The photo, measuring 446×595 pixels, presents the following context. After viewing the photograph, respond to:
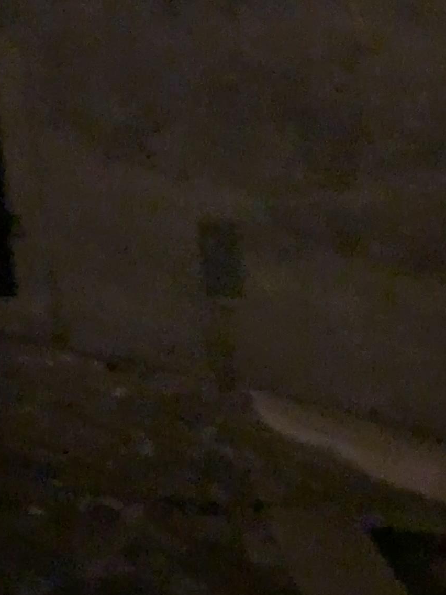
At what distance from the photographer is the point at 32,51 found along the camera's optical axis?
301 centimetres

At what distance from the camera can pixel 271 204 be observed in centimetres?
300

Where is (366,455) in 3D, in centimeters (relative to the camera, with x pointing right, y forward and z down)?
(50, 292, 55)

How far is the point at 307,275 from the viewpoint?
10.0 ft

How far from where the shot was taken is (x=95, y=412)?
9.59 feet

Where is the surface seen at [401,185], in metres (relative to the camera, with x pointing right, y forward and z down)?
(0.63, 2.88, -0.40)

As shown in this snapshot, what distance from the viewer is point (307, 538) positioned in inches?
93.4

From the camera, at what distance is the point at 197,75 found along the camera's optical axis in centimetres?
291

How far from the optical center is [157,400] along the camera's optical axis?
3.09 metres

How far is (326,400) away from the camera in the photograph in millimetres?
3180

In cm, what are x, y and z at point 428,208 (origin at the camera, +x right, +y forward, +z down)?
(73, 289, -32)

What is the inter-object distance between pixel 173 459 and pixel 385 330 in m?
0.94

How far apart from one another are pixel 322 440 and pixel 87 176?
1.31 m

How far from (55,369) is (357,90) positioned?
5.02 feet

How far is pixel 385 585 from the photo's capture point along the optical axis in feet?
7.21

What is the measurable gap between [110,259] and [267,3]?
112 cm
